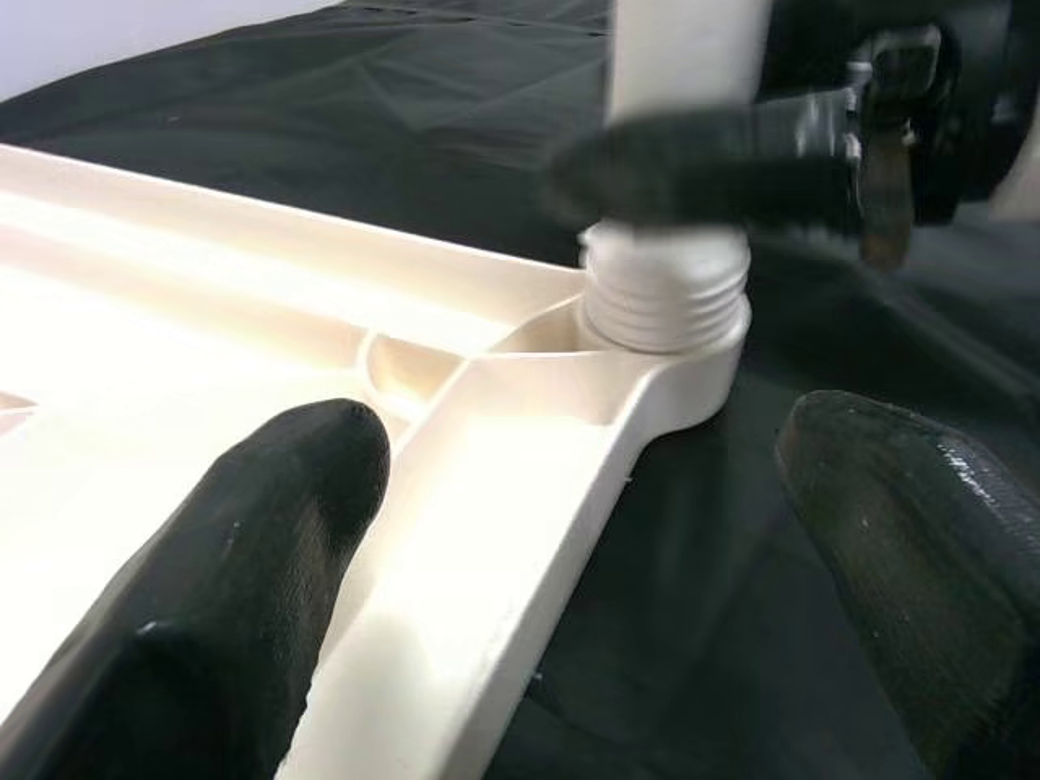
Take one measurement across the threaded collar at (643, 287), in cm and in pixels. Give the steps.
Actual size: about 4.3 cm
Edge pixels: (583, 284), (744, 294)
Size in the image = sqrt((744 - 583)^2 + (294 - 284)^2) = 161 px
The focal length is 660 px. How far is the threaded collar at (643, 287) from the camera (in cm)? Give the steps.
Distance = focal length * actual size / size in the image = 660 * 4.3 / 161 = 17.6 cm
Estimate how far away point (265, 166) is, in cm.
33.2
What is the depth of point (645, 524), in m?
0.185
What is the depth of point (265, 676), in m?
0.063
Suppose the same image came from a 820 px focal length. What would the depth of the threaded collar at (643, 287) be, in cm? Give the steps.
Distance = focal length * actual size / size in the image = 820 * 4.3 / 161 = 21.9 cm
